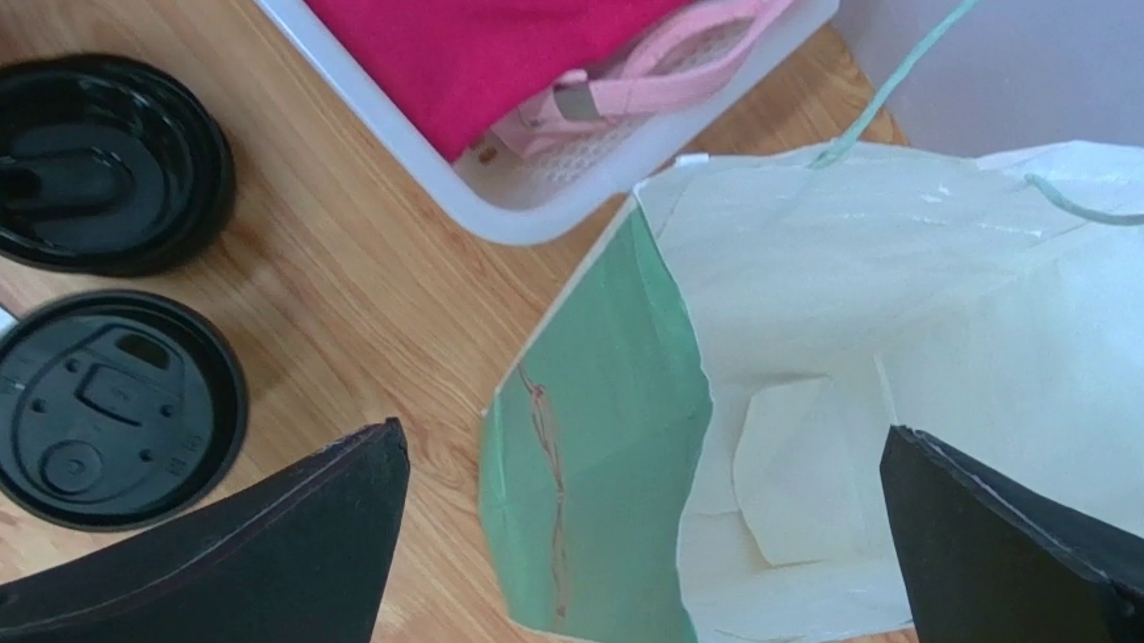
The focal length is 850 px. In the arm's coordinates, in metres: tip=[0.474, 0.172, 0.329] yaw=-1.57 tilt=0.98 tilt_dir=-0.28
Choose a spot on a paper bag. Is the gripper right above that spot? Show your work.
Paper bag: at (806, 305)
Where the gripper would land: (423, 404)
Error right in the picture ≈ 0.145 m
Error up in the picture ≈ 0.044 m
Picture right, in the arm's axes = (cos(yaw), sin(yaw)) = (cos(-1.57), sin(-1.57)) = (0.001, -1.000)
Picture up, in the arm's axes = (-sin(yaw), cos(yaw)) = (1.000, 0.001)
Move = error right × picture right + error up × picture up = 0.145 × (0.001, -1.000) + 0.044 × (1.000, 0.001) = (0.044, -0.145) m
Goal = tip + move = (0.474, 0.172) + (0.044, -0.145) = (0.518, 0.027) m
Distance to move = √(0.044² + (-0.145)²) = 0.152 m
Lined up (within 0.02 m)? 0.152 ≥ 0.02, so no
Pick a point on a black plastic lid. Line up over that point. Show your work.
Black plastic lid: at (111, 393)
Where the gripper would land: (423, 404)
Error right in the picture ≈ -0.122 m
Error up in the picture ≈ 0.008 m
Picture right, in the arm's axes = (cos(yaw), sin(yaw)) = (cos(-1.57), sin(-1.57)) = (0.001, -1.000)
Picture up, in the arm's axes = (-sin(yaw), cos(yaw)) = (1.000, 0.001)
Move = error right × picture right + error up × picture up = -0.122 × (0.001, -1.000) + 0.008 × (1.000, 0.001) = (0.008, 0.122) m
Goal = tip + move = (0.474, 0.172) + (0.008, 0.122) = (0.482, 0.294) m
Distance to move = √(0.008² + 0.122²) = 0.122 m
Lined up before the move (within 0.02 m)? 0.122 ≥ 0.02, so no
